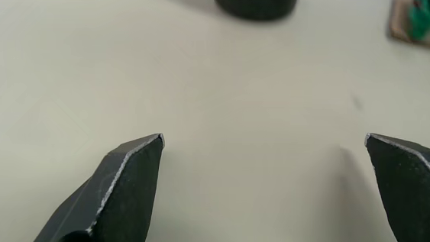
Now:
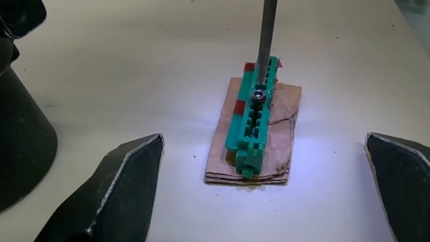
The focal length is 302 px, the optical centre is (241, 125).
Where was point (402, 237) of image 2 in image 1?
on the gripper
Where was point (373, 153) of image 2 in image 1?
on the gripper
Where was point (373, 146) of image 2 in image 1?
on the gripper
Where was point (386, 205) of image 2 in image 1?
on the gripper
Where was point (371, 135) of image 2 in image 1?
on the gripper
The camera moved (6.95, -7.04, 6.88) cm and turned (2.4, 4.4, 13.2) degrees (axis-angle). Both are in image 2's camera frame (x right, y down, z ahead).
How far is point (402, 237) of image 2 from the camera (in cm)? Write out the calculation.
Match in image 1: it moves with the camera, so can't triangulate
Estimated depth ≈ 8.2 cm
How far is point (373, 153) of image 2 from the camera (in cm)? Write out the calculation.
Match in image 1: it moves with the camera, so can't triangulate
Estimated depth ≈ 9.8 cm
